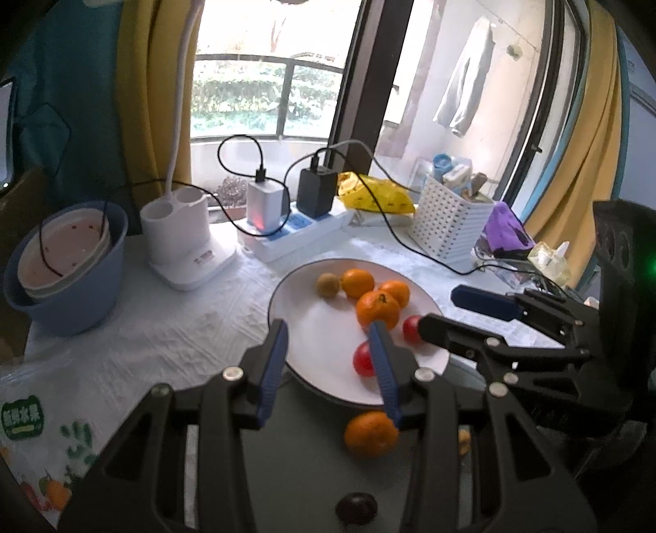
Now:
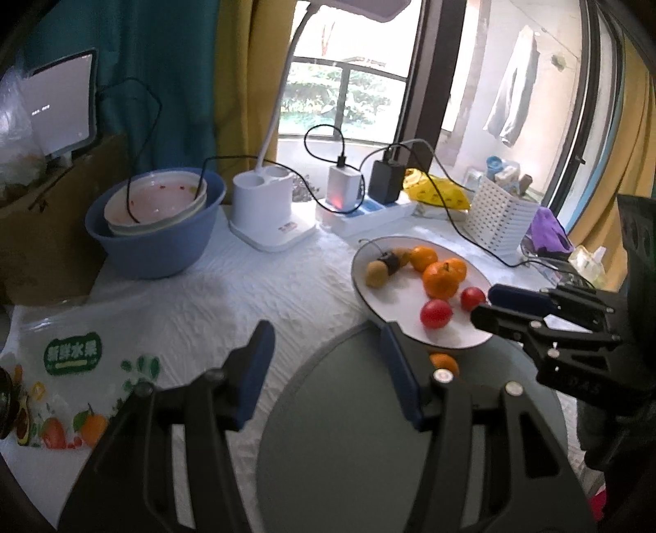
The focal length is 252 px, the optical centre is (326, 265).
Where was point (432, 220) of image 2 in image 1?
[372, 228]
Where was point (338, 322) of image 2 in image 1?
hidden
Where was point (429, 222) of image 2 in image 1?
[368, 231]
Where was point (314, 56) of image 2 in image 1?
[262, 54]
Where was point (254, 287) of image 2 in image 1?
[168, 337]
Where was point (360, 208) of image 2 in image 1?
[285, 226]
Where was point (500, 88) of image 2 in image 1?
[452, 78]
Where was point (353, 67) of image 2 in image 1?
[300, 63]
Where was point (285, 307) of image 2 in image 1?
[200, 360]
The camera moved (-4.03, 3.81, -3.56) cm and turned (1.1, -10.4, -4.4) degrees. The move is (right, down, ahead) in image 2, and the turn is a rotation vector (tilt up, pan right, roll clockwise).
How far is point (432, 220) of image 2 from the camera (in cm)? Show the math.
In image 1: (372, 228)
Lens distortion: too large to triangulate
Depth by eye ≈ 43.2 cm
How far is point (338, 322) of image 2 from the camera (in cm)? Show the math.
In image 1: hidden, so can't triangulate
Depth by eye ≈ 23.6 cm
